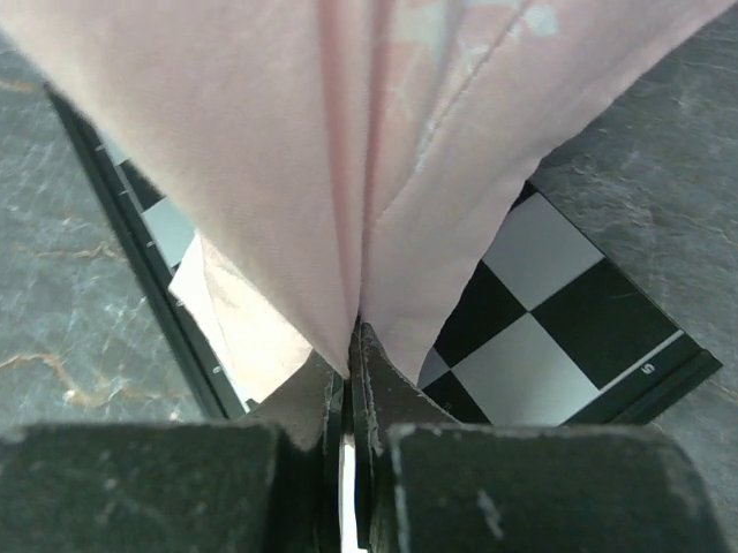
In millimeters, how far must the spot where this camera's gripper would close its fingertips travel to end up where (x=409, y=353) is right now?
21

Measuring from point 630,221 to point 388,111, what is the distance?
156mm

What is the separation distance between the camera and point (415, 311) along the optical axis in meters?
0.15

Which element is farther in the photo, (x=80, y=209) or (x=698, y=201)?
(x=80, y=209)

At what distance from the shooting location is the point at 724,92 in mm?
241

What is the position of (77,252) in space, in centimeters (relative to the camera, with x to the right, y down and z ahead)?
(-16.6, -1.3, 27.8)

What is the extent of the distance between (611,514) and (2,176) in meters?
0.39

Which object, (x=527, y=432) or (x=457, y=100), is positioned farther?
(x=457, y=100)

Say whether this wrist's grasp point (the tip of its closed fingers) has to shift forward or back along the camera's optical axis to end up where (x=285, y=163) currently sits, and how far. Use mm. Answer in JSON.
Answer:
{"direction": "back", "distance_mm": 36}

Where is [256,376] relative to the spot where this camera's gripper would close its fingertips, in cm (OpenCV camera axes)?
(-3.3, 1.7, 2.1)

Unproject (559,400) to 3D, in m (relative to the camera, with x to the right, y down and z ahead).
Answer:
(0.064, 0.042, 0.169)

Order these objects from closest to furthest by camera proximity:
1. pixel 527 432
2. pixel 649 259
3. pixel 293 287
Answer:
pixel 527 432
pixel 293 287
pixel 649 259

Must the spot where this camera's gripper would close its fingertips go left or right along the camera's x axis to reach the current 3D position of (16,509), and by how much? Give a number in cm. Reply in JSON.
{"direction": "left", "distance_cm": 1.6}

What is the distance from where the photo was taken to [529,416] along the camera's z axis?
16.9cm

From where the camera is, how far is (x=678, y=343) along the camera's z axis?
17.1 cm

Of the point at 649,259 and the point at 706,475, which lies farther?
the point at 649,259

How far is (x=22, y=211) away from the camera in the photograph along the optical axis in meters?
0.30

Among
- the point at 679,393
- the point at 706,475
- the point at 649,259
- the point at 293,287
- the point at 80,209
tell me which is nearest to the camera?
the point at 293,287

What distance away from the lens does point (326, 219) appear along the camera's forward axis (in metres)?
0.12

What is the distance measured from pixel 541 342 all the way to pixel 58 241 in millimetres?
268

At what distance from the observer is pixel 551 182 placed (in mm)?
241

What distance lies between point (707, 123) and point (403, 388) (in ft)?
0.75

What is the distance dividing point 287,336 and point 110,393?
137 mm

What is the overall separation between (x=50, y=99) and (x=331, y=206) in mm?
314

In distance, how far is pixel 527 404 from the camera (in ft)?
0.56

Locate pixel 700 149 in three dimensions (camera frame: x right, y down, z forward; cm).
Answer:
(15.3, -5.9, 23.3)

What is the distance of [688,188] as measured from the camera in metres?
0.23
